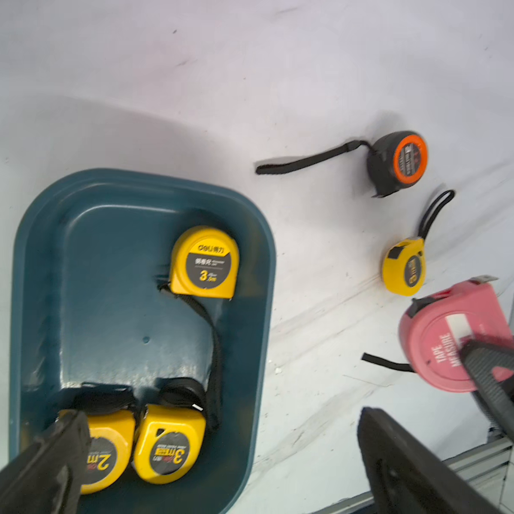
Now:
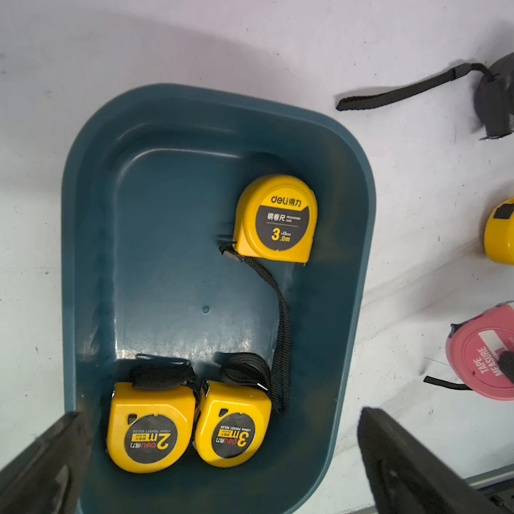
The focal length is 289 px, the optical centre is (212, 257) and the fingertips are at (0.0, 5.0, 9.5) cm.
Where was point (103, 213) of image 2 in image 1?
[52, 259]
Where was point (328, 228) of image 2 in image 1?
[249, 269]
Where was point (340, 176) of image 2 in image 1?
[252, 231]
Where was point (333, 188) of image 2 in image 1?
[249, 238]
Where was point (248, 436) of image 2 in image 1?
[183, 453]
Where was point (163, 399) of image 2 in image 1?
[105, 423]
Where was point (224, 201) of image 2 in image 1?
[161, 247]
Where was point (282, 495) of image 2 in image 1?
[211, 508]
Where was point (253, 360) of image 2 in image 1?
[190, 383]
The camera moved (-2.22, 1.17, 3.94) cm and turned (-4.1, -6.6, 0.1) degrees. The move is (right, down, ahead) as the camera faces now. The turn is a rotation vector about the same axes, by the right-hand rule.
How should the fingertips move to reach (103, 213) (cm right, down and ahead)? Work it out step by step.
Match in image 1: (52, 259)
Lens distortion: small, but non-square pixels can throw off triangulation
Estimated depth ≈ 17.5 cm
Right of the camera ≈ -6.6 cm
Down from the camera ≈ -2.5 cm
From the fingertips = (right, down, depth) - fingertips = (-6.6, -2.5, 17.5) - (0.0, 5.0, 9.5) = (-6.6, -7.5, 8.0) cm
Would the fingertips close on that exact spot? no
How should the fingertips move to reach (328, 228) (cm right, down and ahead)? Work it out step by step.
Match in image 1: (249, 269)
Lens distortion: small
Without the rotation = (249, 269) rotated by (4.1, 6.6, -0.1) degrees = (283, 248)
Parallax in x = 283 - 328 = -45 px
Pixels from centre = 283 - 212 = 71 px
Depth = (focal length · move right - pixels from centre · move ahead) / parallax = (289 · (-2.22) - 71 · 3.94) / (-45) = (-641.58 - 279.74) / (-45) = -921.32 / (-45) = 20.5 cm
Right of the camera = (x - centre x) · depth / focal length = (328 - 212) · 20.5 / 289 = 8.2 cm
Down from the camera = (y - centre y) · depth / focal length = (228 - 257) · 20.5 / 289 = -2.1 cm
From the fingertips = (right, down, depth) - fingertips = (8.2, -2.1, 20.5) - (0.0, 5.0, 9.5) = (8.2, -7.1, 11.0) cm
Would the fingertips close on that exact spot? no
